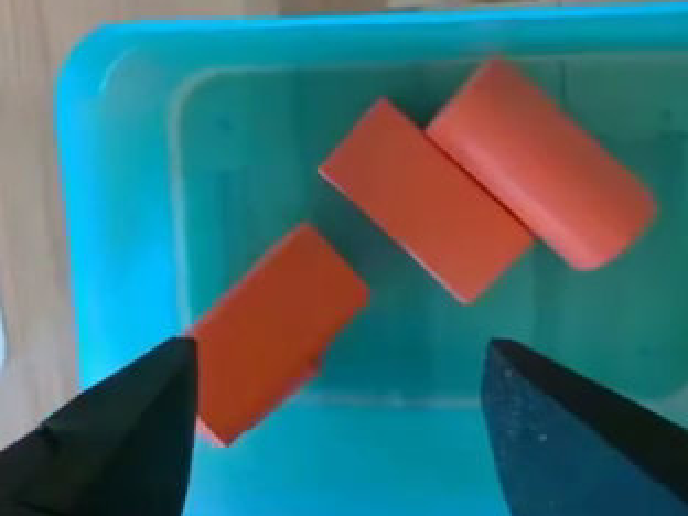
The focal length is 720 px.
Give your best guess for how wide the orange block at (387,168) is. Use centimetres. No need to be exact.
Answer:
3 centimetres.
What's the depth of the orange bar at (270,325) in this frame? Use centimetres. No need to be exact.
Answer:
20 centimetres.
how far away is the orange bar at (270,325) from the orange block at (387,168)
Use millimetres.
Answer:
55 millimetres.
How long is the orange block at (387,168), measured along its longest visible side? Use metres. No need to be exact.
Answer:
0.06 metres.
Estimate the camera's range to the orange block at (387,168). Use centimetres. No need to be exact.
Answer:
20 centimetres.
